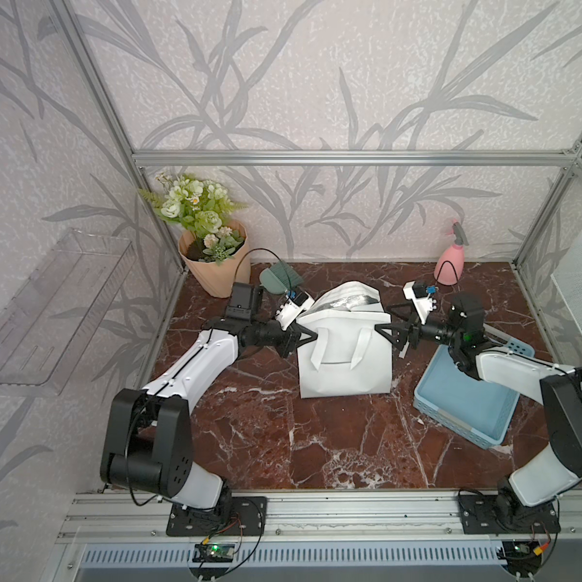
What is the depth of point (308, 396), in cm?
92.0
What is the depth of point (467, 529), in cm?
73.2
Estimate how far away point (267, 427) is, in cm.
87.7
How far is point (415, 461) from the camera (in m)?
0.823
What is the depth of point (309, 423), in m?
0.882
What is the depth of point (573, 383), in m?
0.519
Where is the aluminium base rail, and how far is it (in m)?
(311, 532), 0.741 m
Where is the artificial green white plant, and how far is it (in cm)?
(213, 240), 101.2 cm
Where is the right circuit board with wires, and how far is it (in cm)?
(526, 555), 72.6 cm
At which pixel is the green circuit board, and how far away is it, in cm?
(203, 552), 71.4 cm
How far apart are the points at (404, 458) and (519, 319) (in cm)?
55.9
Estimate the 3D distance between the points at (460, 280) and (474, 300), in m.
0.481
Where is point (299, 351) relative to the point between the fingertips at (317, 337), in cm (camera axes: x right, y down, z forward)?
-4.2, 3.3, -0.6
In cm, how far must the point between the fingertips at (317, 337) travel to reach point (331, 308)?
7.5
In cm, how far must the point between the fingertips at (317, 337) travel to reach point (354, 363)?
10.6
